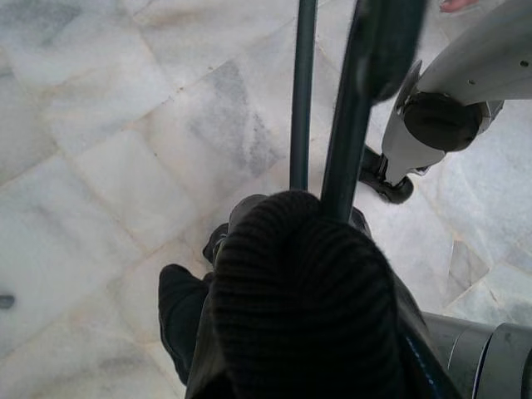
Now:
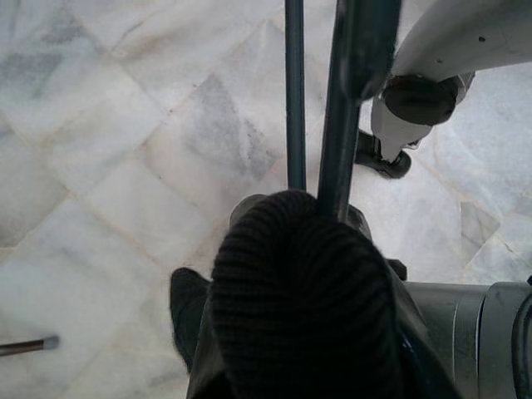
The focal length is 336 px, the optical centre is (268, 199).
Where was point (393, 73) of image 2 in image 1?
[419, 88]
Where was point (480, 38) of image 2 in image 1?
[521, 63]
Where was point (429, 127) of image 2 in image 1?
[443, 153]
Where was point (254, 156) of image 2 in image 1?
[256, 152]
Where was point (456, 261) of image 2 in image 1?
[439, 299]
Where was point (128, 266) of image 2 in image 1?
[103, 237]
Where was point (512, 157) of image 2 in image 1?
[513, 206]
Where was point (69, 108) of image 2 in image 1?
[77, 64]
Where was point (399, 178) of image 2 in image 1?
[398, 203]
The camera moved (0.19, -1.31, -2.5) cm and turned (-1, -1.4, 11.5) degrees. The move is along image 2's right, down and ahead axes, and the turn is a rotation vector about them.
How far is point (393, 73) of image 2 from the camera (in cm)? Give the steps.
Match in image 1: (419, 88)
Lens distortion: small
Without the rotation = (419, 88) rotated by (1, 1.4, -11.5) degrees = (404, 51)
Parallax in y = 51 - 73 = -22 px
Pixels from centre = 51 - 199 = -148 px
Depth = (focal length · move down - pixels from centre · move ahead) / parallax = (336 · (-1.31) - (-148) · (-2.5)) / (-22) = (-440.16 - 370) / (-22) = -810.16 / (-22) = 36.8 cm
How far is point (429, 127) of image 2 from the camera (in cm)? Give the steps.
Match in image 1: (443, 153)
Lens distortion: small
Without the rotation = (443, 153) rotated by (1, 1.4, -11.5) degrees = (441, 111)
Parallax in y = 111 - 127 = -16 px
Pixels from centre = 111 - 199 = -88 px
Depth = (focal length · move down - pixels from centre · move ahead) / parallax = (336 · (-1.31) - (-88) · (-2.5)) / (-16) = (-440.16 - 220) / (-16) = -660.16 / (-16) = 41.3 cm
